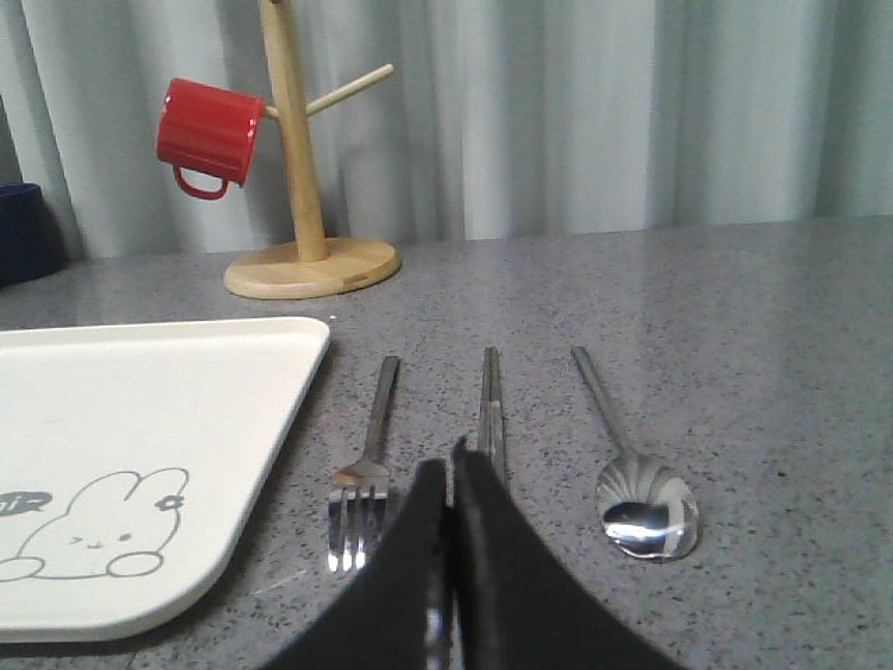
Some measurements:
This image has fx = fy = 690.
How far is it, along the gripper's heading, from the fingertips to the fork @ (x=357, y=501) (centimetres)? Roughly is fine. Roughly 12 cm.
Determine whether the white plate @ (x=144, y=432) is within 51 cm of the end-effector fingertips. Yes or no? Yes.
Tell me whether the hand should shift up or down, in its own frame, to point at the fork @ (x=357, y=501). Down.
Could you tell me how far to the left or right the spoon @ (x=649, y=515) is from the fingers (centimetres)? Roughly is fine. Right by 7 cm.
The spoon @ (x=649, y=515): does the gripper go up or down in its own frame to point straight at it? Down.
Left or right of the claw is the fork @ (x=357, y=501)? Left.
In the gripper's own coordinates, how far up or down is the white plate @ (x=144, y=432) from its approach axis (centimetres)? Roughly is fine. Down by 11 cm.
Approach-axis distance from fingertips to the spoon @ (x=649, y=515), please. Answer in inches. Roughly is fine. Roughly 5 in.
